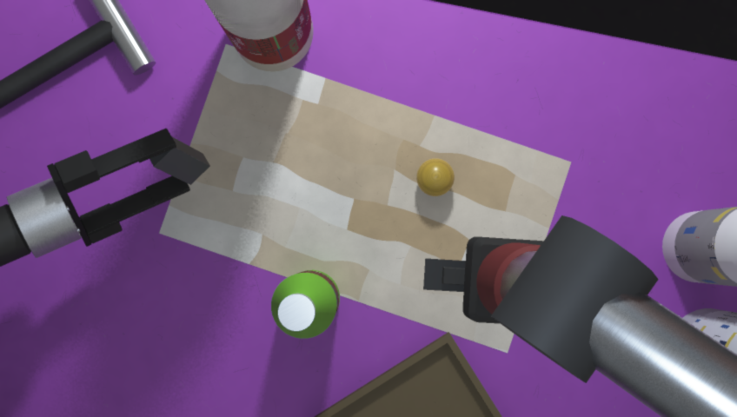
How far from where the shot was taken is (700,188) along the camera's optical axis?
3.318 feet

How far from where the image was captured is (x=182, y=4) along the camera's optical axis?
3.337 feet

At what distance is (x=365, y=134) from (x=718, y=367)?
1.979 feet

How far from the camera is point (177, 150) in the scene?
0.897 metres

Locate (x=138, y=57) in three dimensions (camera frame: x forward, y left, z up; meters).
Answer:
(0.988, 0.241, 0.158)

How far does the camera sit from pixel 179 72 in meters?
1.014

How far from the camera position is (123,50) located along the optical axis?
991 millimetres

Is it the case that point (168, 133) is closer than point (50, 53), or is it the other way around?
point (168, 133)

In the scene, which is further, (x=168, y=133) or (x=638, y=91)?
(x=638, y=91)

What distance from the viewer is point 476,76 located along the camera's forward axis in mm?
1015

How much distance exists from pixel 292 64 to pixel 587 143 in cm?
32.7

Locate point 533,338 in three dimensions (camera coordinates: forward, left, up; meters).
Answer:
(0.481, -0.084, -0.066)

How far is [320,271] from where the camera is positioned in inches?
39.30

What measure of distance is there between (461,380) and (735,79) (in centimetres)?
43.7

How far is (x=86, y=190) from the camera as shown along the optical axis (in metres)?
1.008

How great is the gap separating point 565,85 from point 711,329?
0.970ft

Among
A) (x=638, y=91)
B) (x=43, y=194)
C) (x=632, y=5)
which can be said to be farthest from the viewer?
(x=632, y=5)
